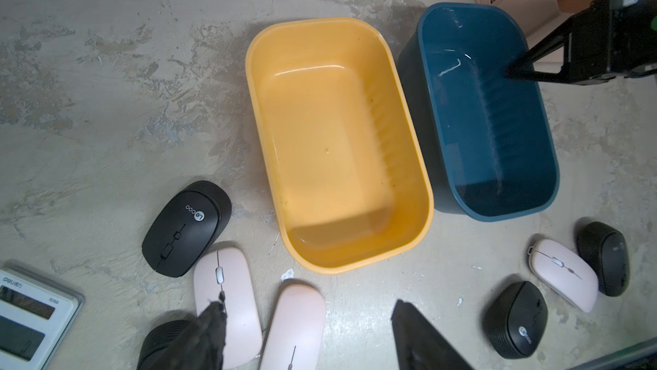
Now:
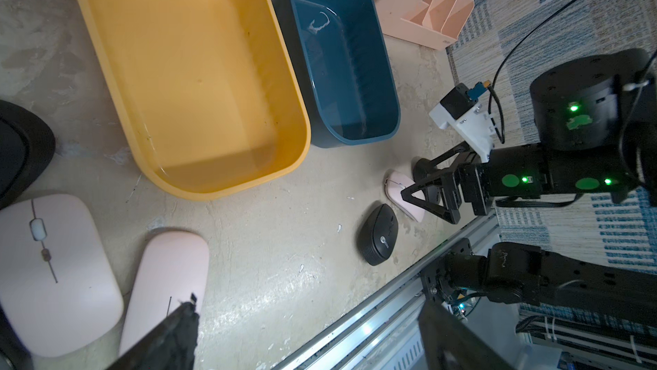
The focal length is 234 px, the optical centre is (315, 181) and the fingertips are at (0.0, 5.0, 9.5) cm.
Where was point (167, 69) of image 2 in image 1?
[303, 143]
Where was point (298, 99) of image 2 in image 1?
[421, 170]
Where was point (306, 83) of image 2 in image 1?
[430, 148]
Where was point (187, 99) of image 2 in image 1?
[315, 167]
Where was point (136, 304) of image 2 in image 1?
[271, 344]
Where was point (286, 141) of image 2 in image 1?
[405, 210]
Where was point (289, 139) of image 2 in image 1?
[409, 210]
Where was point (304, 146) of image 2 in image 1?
[425, 223]
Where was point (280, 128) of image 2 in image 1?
[398, 192]
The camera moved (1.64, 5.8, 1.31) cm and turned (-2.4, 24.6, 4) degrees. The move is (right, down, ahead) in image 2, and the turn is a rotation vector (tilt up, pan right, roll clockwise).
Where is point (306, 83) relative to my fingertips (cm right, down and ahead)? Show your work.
Match in image 1: (430, 148)
Lens distortion: small, but non-square pixels can throw off triangulation
Depth by eye ≈ 28.7 cm
Right of the camera ≈ -1.1 cm
Down from the camera ≈ -11.3 cm
From the fingertips = (right, down, depth) − fingertips = (-1.1, -11.3, 28.7) − (0.0, 5.0, 9.5) = (-1.1, -16.3, 19.2) cm
Between the fingers? no
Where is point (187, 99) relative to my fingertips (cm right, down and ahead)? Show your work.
Match in image 1: (315, 167)
Lens distortion: small, but non-square pixels can throw off triangulation
Depth by eye ≈ 24.8 cm
Right of the camera ≈ -13.6 cm
Down from the camera ≈ -8.1 cm
From the fingertips = (right, down, depth) − fingertips = (-13.6, -8.1, 24.8) − (0.0, 5.0, 9.5) = (-13.6, -13.1, 15.3) cm
Between the fingers? no
